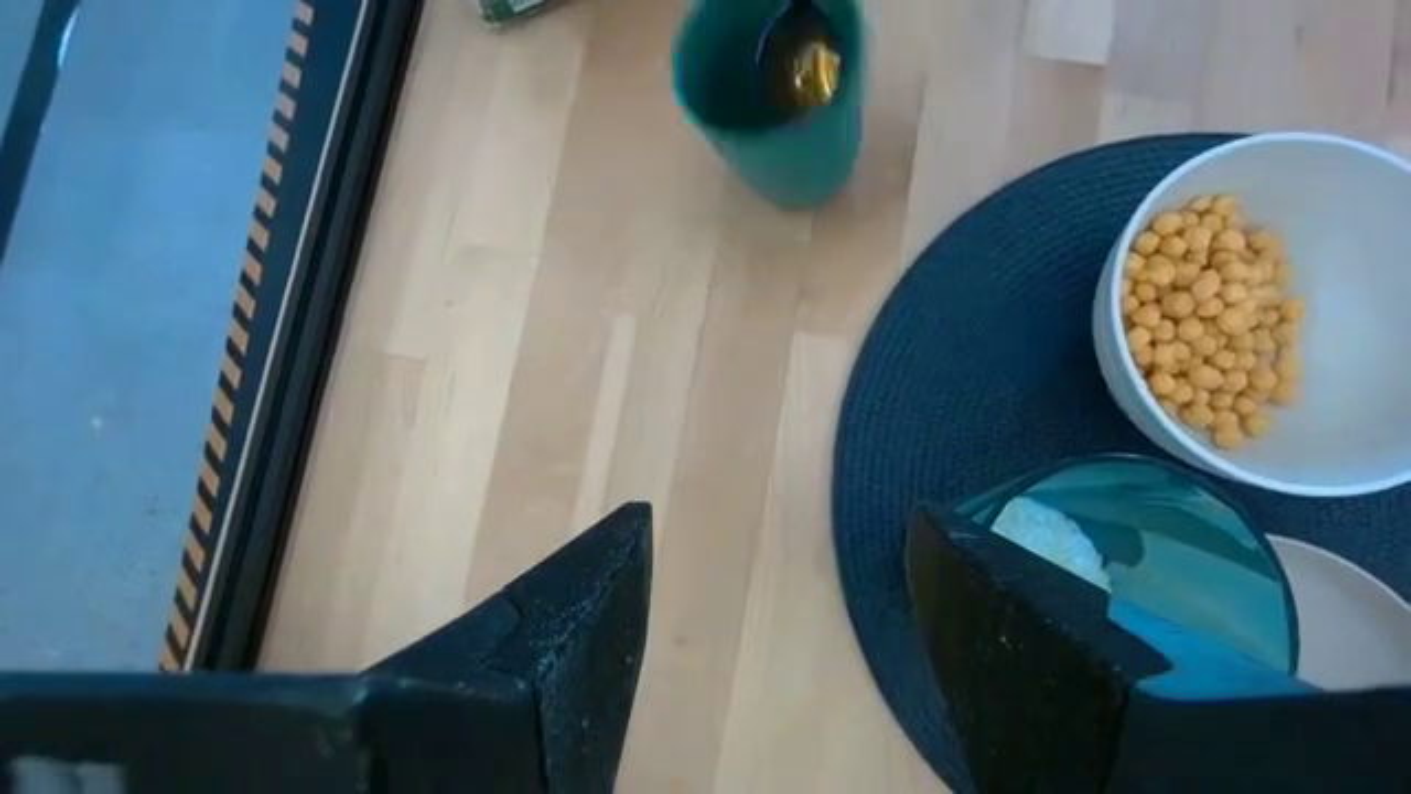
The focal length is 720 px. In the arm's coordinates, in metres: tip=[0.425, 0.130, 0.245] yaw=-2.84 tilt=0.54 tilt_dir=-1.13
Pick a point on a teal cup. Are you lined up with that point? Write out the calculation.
Teal cup: pixel (790, 155)
Going straight down, the gripper lands at: (775, 537)
Offset right in the picture ≈ 0.009 m
Offset up in the picture ≈ 0.152 m
Picture right, in the arm's axes = (cos(yaw), sin(yaw)) = (cos(-2.84), sin(-2.84)) = (-0.955, -0.297)
Picture up, in the arm's axes = (-sin(yaw), cos(yaw)) = (0.297, -0.955)
Move = offset right × picture right + offset up × picture up = 0.009 × (-0.955, -0.297) + 0.152 × (0.297, -0.955) = (0.037, -0.148) m
Target = tip + move = (0.425, 0.130) + (0.037, -0.148) = (0.462, -0.018) m
Distance to move = √(0.037² + (-0.148)²) = 0.153 m
Lined up (within 0.02 m)? 0.153 ≥ 0.02, so no
